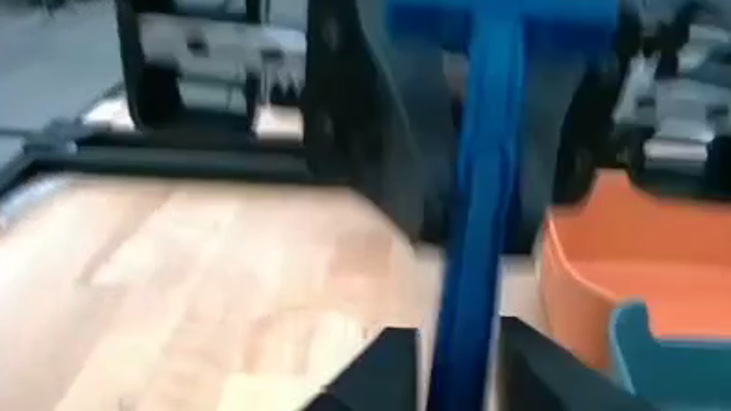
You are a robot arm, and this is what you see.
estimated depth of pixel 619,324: 12.0 inches
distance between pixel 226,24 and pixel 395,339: 4.5 inches
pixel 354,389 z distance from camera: 2.9 inches
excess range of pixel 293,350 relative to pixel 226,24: 8.8 inches
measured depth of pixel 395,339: 3.7 inches
